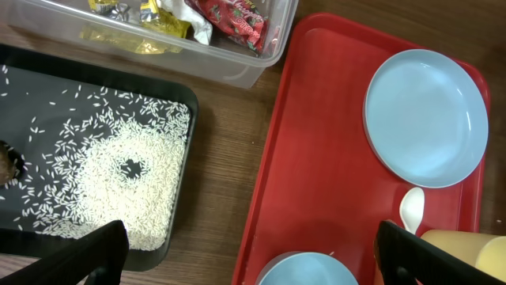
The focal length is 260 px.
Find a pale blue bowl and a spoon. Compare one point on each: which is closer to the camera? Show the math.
Pale blue bowl: at (297, 268), depth ≈ 29.4 cm
Spoon: at (413, 200), depth ≈ 32.4 cm
Depths: 29.4 < 32.4
Closer to the camera: pale blue bowl
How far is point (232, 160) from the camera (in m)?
0.305
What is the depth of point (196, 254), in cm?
28.5
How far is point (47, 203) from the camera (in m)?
0.263
